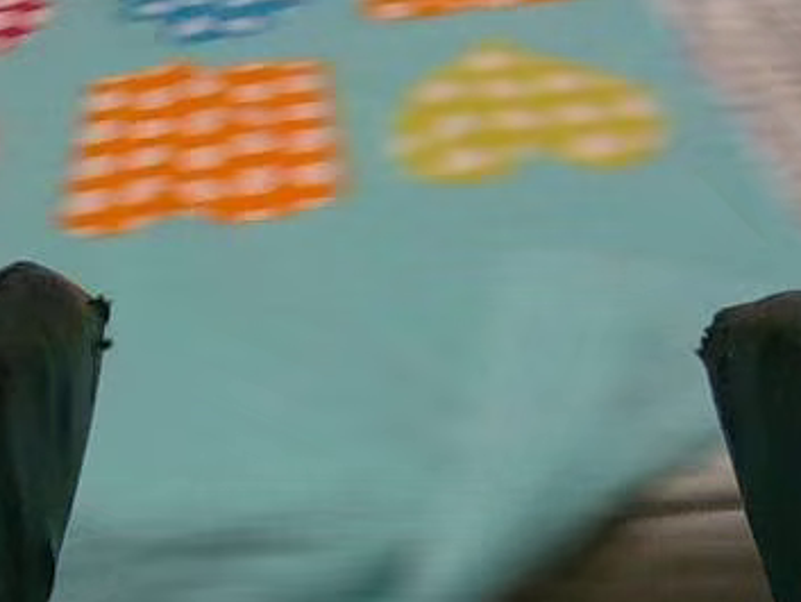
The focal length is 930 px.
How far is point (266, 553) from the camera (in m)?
0.30
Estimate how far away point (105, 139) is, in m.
0.48
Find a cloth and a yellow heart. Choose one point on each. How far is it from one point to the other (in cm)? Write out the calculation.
Cloth: at (307, 69), depth ≈ 51.0 cm
Yellow heart: at (500, 107), depth ≈ 46.5 cm
Difference in the image plane ≈ 10.2 cm
Depth difference = 51.0 - 46.5 = 4.5 cm
Straight-line distance = √(difference in the image plane² + depth difference²) = √(10.2² + 4.5²) = 11.1 cm
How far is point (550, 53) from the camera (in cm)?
49.8
